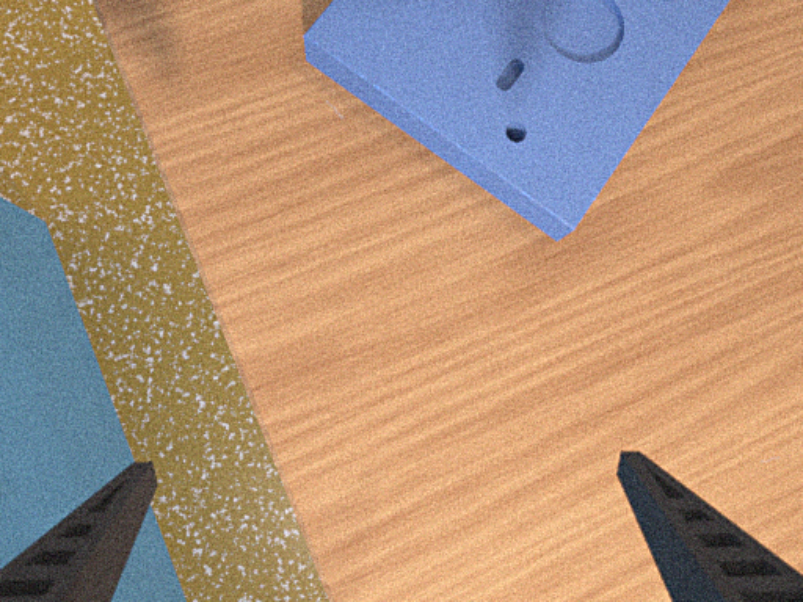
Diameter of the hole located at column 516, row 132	0.7 cm
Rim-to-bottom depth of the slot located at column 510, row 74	0.5 cm
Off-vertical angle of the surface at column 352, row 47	90 deg
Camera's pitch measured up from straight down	10 deg
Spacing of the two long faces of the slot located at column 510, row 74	0.5 cm
